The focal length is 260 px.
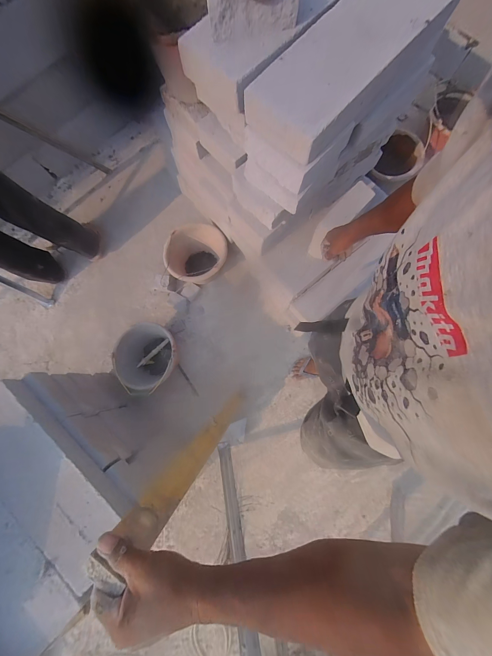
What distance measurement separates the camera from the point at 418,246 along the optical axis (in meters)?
0.252

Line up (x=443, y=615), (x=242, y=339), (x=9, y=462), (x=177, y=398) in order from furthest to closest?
(x=242, y=339), (x=177, y=398), (x=9, y=462), (x=443, y=615)

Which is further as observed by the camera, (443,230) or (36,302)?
(36,302)

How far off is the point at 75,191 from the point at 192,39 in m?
1.330

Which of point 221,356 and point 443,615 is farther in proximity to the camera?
point 221,356

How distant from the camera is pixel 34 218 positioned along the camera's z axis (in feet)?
3.575

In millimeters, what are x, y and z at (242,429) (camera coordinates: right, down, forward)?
(-15, 467, 1212)

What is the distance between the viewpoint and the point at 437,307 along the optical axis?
8.62 inches

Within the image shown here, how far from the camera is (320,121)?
1.836 feet

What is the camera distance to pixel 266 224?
0.835m

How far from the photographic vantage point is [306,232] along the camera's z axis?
43.67 inches

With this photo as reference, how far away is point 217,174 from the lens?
3.236ft

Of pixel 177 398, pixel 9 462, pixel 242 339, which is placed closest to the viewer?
pixel 9 462

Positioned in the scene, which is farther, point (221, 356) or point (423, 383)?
point (221, 356)

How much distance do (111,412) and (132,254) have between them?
785 millimetres

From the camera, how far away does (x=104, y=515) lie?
700mm

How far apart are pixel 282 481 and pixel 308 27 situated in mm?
1515

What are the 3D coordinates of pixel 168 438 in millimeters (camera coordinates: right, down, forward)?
(-315, 449, 1071)

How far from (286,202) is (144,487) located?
962 millimetres

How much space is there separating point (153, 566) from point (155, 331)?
1028mm

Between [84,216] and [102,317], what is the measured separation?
0.634 metres

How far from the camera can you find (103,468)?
2.604 ft

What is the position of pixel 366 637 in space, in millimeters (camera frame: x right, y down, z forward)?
(105, 270, 230)
